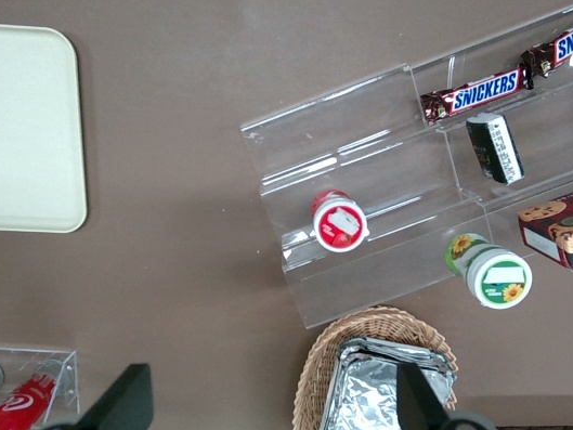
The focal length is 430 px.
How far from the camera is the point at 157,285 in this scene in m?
0.610

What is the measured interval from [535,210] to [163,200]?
1.478 feet

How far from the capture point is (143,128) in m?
0.558

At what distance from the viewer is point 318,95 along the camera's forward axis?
54.0cm

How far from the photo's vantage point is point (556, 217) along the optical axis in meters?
0.413

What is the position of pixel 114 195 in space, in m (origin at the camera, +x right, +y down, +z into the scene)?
(-0.226, -0.026, 0.579)

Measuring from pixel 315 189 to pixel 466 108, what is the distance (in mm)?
206

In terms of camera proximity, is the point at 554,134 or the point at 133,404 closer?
the point at 133,404

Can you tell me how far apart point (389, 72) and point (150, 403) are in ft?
1.608

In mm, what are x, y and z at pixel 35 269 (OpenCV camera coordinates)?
(-343, 74, 608)

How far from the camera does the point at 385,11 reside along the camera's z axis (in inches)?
20.49

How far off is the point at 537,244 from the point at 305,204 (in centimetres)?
27.6

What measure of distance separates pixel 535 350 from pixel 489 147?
1.182 feet

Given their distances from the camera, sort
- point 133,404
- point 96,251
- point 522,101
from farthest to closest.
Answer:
point 96,251 → point 522,101 → point 133,404

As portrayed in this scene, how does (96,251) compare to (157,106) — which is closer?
(157,106)

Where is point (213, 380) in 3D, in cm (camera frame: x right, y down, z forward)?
(-10.7, 24.6, 64.1)

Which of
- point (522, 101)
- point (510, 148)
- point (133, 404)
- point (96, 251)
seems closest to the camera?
point (133, 404)

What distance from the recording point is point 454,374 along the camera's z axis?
1.817ft

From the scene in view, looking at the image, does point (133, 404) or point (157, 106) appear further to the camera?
point (157, 106)

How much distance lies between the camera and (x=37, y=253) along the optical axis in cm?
60.2

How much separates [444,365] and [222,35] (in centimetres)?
50.2

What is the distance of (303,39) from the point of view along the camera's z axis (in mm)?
529

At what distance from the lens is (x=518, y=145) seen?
546 millimetres
